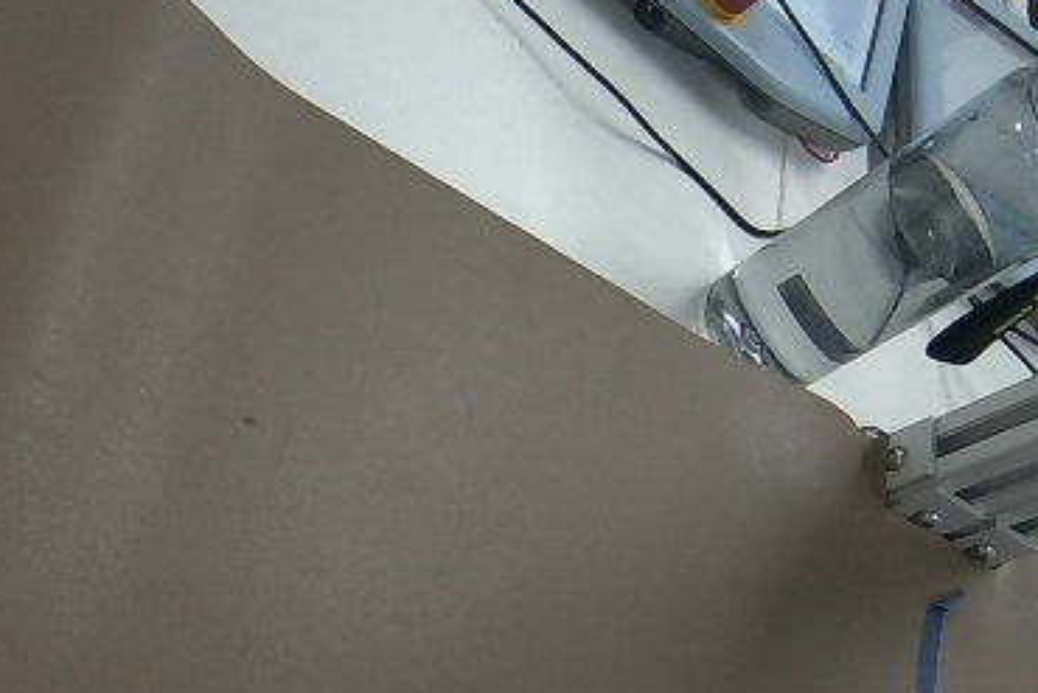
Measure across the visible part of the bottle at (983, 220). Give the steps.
Actual size ≈ 6.5 cm
Opposite edges: (935, 130), (1009, 269)
Size in pixels = sqrt((1009 - 935)^2 + (269 - 130)^2) = 157 px
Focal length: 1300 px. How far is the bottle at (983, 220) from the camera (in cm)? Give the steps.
Distance from the camera = focal length * actual size / size in pixels = 1300 * 6.5 / 157 = 53.8 cm
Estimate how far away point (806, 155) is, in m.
0.74
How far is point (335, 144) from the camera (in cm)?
41.5
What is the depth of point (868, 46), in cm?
75.4
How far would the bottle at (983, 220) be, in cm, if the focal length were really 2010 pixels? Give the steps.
Distance from the camera = focal length * actual size / size in pixels = 2010 * 6.5 / 157 = 83.2 cm
